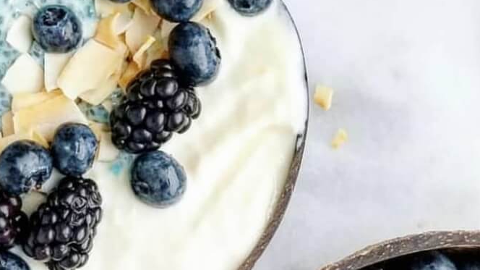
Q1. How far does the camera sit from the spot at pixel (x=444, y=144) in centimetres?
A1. Looking through the camera, the spot at pixel (x=444, y=144) is about 47.0 centimetres away.

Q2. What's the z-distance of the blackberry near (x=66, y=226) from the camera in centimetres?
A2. In camera coordinates, the blackberry near (x=66, y=226) has a depth of 39.7 centimetres.

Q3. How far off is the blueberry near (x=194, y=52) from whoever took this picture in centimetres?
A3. Relative to the camera, the blueberry near (x=194, y=52) sits at a depth of 40.2 centimetres.

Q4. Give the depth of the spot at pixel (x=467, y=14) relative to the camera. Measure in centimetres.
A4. Measured from the camera, the spot at pixel (x=467, y=14) is 47.0 centimetres away.

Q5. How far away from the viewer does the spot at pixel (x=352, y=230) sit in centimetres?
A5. The estimated depth of the spot at pixel (x=352, y=230) from the camera is 47.1 centimetres.

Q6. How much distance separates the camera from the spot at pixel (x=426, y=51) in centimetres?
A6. The distance from the camera to the spot at pixel (x=426, y=51) comes out to 46.9 centimetres.

